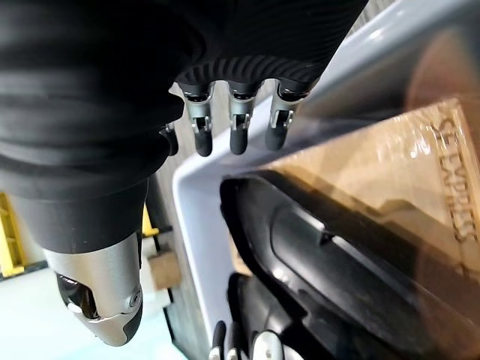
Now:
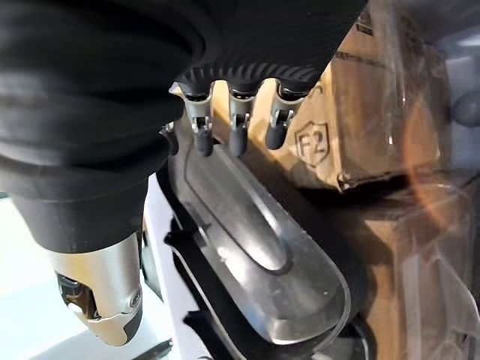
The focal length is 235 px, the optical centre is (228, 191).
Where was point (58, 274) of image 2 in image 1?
on the gripper
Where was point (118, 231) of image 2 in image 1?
on the gripper
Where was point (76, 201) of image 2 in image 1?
on the gripper
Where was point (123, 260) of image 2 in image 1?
on the gripper
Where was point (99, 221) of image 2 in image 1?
on the gripper
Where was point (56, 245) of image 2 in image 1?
on the gripper
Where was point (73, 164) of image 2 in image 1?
on the gripper
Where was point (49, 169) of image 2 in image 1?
on the gripper
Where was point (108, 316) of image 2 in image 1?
on the gripper
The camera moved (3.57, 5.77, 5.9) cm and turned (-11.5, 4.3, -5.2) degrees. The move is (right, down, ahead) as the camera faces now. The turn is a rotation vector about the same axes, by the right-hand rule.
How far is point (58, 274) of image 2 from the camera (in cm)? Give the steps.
Match in image 1: it moves with the camera, so can't triangulate
Depth ~ 7.6 cm
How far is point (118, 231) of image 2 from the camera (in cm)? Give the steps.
Match in image 1: it moves with the camera, so can't triangulate
Depth ~ 7.1 cm
